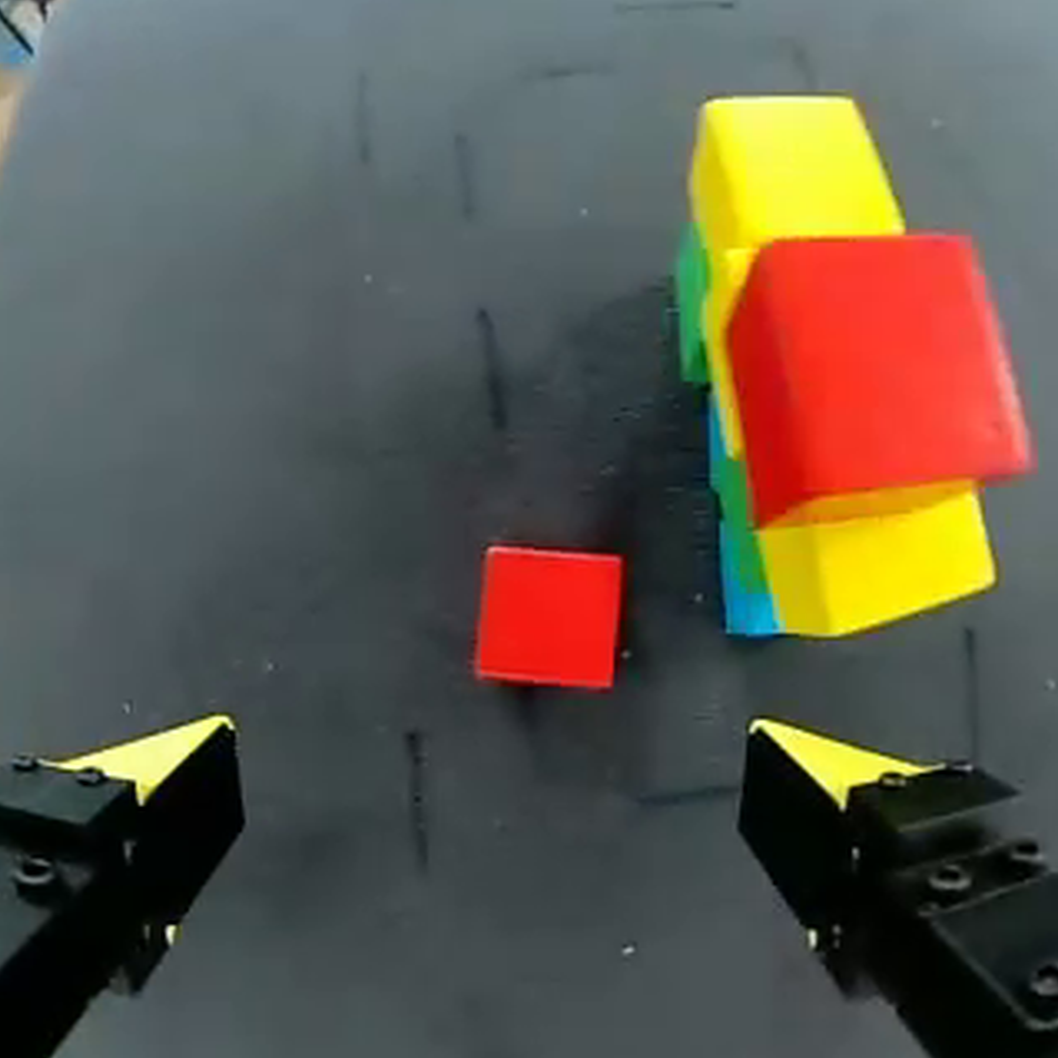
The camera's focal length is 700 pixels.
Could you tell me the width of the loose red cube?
3.1 cm
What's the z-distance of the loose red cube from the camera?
15.3 cm
